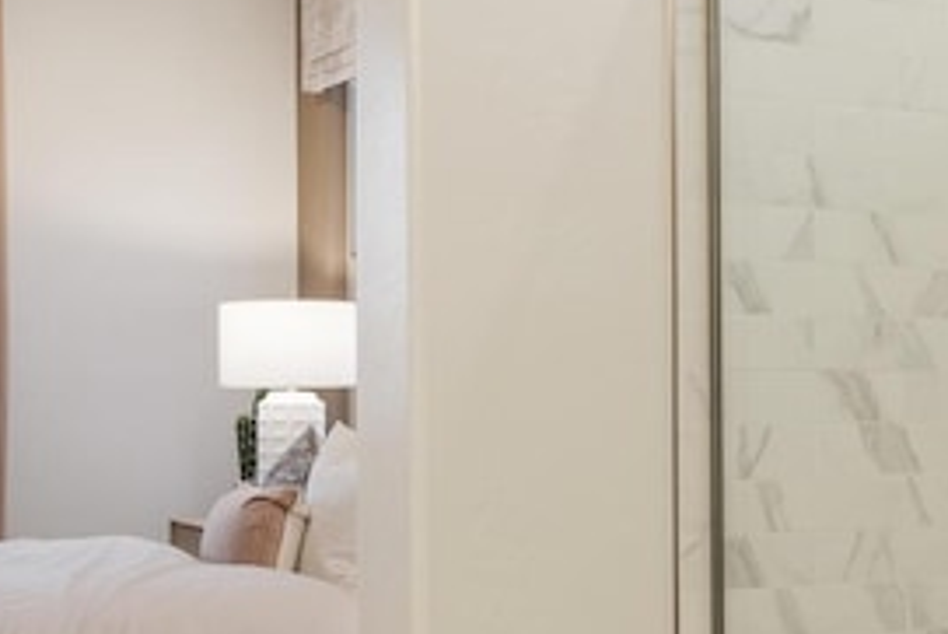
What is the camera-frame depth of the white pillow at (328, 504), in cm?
450.0
